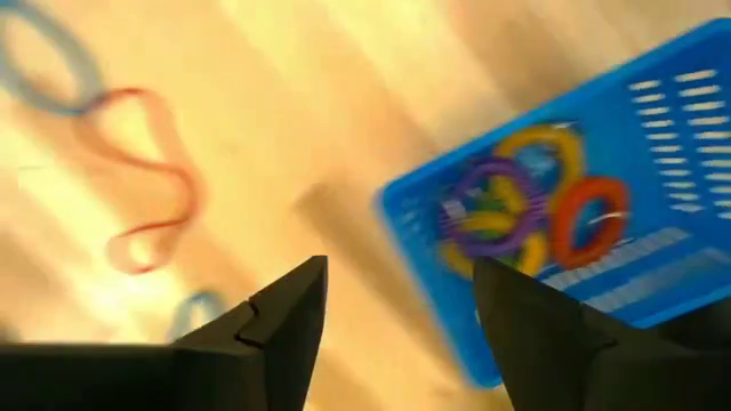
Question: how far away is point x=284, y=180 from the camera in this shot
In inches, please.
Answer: 8.6 inches

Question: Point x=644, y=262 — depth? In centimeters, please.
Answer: 19.5 centimeters

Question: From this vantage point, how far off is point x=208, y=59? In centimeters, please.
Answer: 20.2 centimeters

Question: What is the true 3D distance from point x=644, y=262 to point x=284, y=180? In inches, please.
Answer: 7.9 inches

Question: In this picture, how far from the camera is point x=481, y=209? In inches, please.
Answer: 7.9 inches

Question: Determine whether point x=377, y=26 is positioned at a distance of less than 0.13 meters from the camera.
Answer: No

